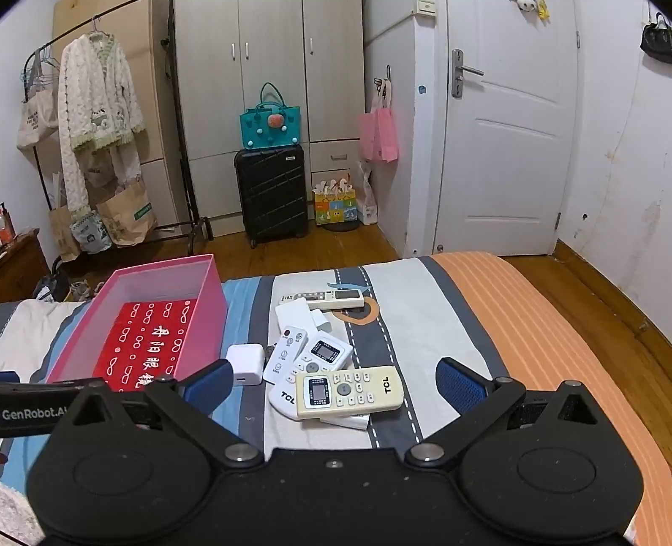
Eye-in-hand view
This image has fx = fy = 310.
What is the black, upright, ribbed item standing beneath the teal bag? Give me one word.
Suitcase

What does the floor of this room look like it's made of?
Wood or wood-look laminate

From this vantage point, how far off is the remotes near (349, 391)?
0.323 meters.

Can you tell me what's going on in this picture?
A black robotic gripper is over a bed with striped bedding, where a pile of remotes and small white items lies beside an open pink box, with wardrobes, bags and a white door in the background.

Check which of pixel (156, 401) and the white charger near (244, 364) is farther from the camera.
The white charger near (244, 364).

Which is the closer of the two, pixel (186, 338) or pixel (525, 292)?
Pixel (186, 338).

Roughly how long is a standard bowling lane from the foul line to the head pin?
About 60 feet (18 metres)

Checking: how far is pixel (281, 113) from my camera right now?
1.448 meters.

